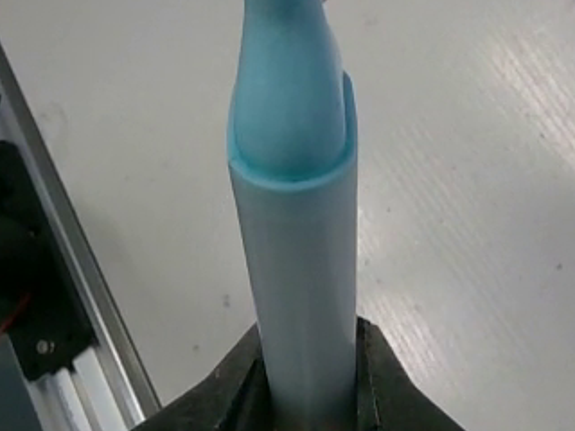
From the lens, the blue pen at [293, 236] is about 8.7 cm away.
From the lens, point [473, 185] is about 42.3 cm away.
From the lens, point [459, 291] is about 41.7 cm away.
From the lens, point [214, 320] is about 49.6 cm away.
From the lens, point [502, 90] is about 42.5 cm away.
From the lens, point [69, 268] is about 55.6 cm away.
